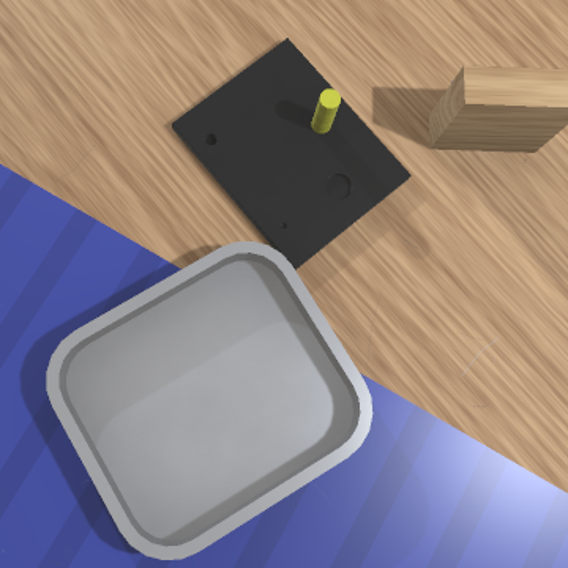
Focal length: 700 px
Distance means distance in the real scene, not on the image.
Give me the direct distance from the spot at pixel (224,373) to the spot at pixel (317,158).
5.9 inches
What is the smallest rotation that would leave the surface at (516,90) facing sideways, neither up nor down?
90°
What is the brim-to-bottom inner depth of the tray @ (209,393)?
0.8 inches
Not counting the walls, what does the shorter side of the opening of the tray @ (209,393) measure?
5.0 inches
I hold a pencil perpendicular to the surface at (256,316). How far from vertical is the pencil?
0°
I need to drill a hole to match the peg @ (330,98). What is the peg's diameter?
0.5 inches
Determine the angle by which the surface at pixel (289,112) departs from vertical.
90°
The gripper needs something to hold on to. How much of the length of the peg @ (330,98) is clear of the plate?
1.4 inches
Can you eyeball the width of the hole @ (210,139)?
0.3 inches
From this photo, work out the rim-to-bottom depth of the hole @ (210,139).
0.2 inches
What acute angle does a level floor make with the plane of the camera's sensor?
13°
